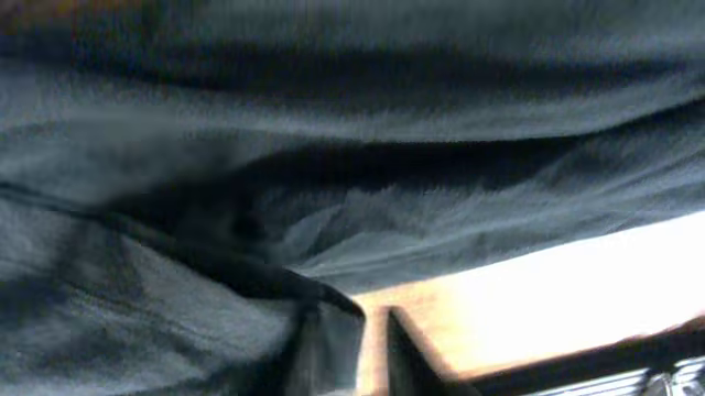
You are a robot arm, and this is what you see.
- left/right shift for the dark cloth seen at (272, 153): left by 2.8 centimetres
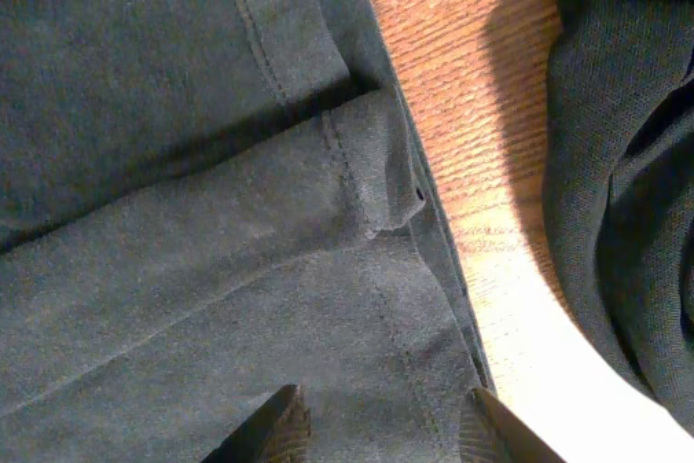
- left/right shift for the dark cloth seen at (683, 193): right by 8.6 centimetres
